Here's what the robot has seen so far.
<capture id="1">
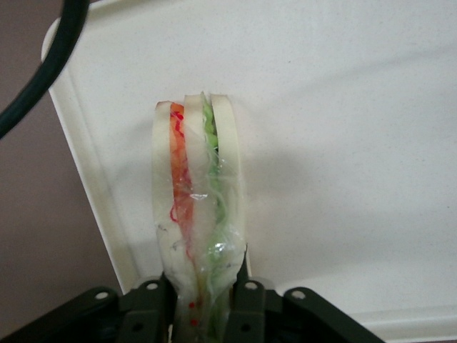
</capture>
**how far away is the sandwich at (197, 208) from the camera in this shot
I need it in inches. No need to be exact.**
5 inches

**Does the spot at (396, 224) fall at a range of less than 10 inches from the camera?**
yep

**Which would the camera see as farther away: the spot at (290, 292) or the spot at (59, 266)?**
the spot at (59, 266)

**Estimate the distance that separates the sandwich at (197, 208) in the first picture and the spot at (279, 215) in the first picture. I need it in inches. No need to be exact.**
3 inches

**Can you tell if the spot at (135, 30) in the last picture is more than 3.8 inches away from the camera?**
yep

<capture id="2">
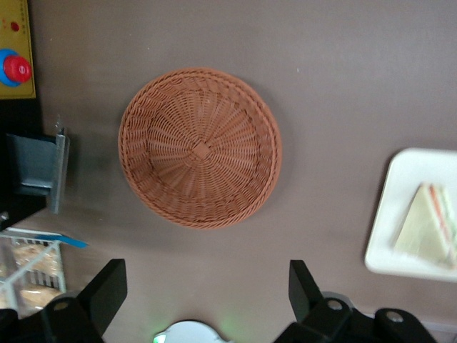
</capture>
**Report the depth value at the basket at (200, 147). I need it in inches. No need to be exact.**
21 inches

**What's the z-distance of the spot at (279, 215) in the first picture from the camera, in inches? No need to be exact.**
8 inches

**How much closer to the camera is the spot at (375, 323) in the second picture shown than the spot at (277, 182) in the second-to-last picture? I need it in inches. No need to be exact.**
4 inches

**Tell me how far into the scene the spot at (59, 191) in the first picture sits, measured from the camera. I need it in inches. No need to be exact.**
9 inches

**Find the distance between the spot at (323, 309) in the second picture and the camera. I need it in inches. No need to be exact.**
4 inches

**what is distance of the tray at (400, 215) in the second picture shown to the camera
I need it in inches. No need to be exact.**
22 inches

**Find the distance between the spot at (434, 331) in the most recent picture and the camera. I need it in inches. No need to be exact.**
25 inches

